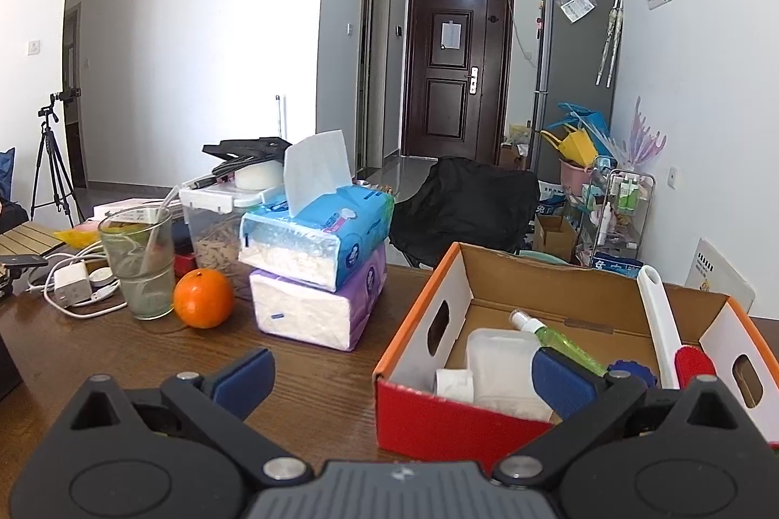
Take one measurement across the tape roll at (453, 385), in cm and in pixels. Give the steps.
Real size ≈ 2.7 cm
Opposite edges: (433, 385), (473, 386)
Size in the image = √((473 − 433)² + (386 − 385)²) = 40 px
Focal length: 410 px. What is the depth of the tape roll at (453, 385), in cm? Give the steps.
Distance from the camera = focal length × real size ÷ size in the image = 410 × 2.7 ÷ 40 = 27.7 cm
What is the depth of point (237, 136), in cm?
268.0
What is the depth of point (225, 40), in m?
2.40
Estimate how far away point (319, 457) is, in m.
0.25
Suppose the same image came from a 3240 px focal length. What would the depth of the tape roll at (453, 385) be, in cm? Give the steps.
Distance from the camera = focal length × real size ÷ size in the image = 3240 × 2.7 ÷ 40 = 218.7 cm
